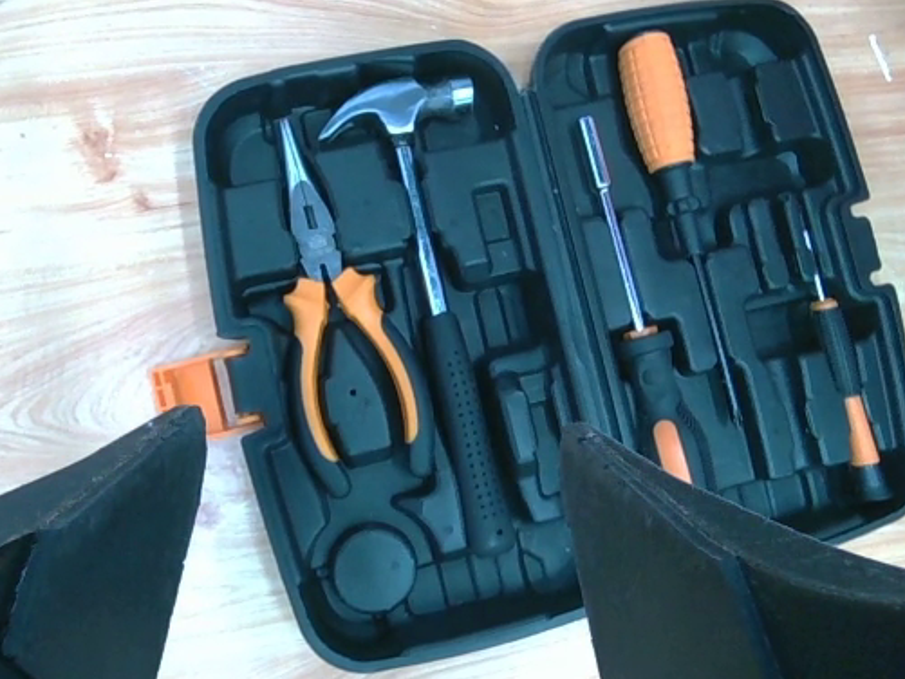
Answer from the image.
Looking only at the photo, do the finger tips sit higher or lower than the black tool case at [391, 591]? Higher.
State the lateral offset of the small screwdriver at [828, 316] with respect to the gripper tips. 20.4 cm to the right.
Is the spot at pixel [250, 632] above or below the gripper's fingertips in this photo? Below.
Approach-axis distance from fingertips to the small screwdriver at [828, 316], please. Approximately 14.2 cm.
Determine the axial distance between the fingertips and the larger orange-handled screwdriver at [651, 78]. Approximately 22.0 cm.
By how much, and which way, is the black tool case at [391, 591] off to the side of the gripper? 0.3 cm to the right.
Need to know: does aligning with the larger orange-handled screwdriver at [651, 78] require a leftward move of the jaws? No.
